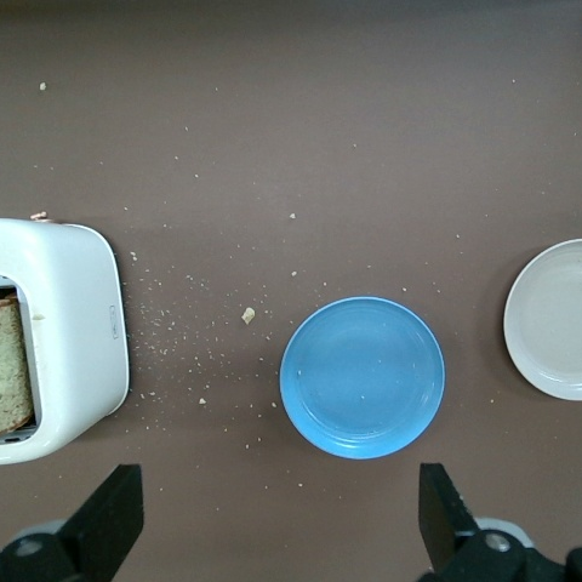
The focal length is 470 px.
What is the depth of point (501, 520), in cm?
60.2
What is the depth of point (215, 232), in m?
0.565
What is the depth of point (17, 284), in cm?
40.7
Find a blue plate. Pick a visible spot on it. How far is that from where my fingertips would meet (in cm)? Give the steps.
Where the fingertips would meet: pixel (282, 473), depth: about 16.4 cm
Blue plate: pixel (363, 370), depth: about 57.7 cm
Ahead = object depth - fingertip depth = 57.7 - 16.4 = 41.3 cm
Right of the fingertips: about 7.3 cm
Down from the fingertips: about 2.9 cm
Distance = sqrt(ahead^2 + right^2 + down^2) = sqrt(41.3^2 + 7.3^2 + 2.9^2) = 42.0 cm
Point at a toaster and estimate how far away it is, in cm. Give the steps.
Position in the image: (58, 267)
Edges: (9, 218), (39, 456)
Apparent size = sqrt((39 - 9)^2 + (456 - 218)^2) = 240 px
Real size: about 21.5 cm
Distance from the camera = focal length * real size / apparent size = 470 * 21.5 / 240 = 42.1 cm
